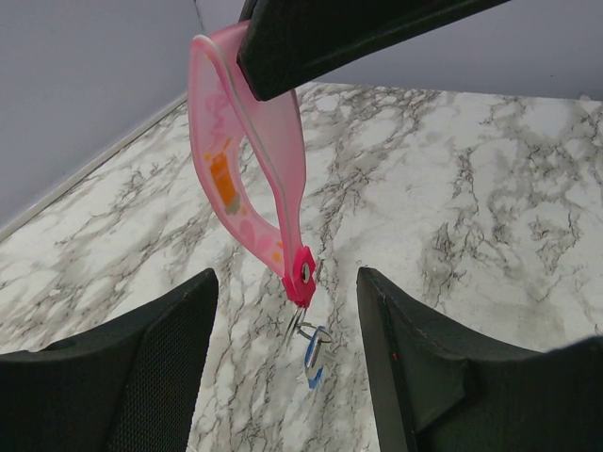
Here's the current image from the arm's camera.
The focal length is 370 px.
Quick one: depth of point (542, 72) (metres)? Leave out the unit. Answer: 0.539
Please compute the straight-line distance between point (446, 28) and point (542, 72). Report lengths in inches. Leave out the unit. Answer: 6.1
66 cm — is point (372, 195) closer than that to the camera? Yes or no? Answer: Yes.
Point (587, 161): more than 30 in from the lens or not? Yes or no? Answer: No.
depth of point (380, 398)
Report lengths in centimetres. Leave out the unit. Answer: 10.9
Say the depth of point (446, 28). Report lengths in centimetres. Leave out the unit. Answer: 55.4
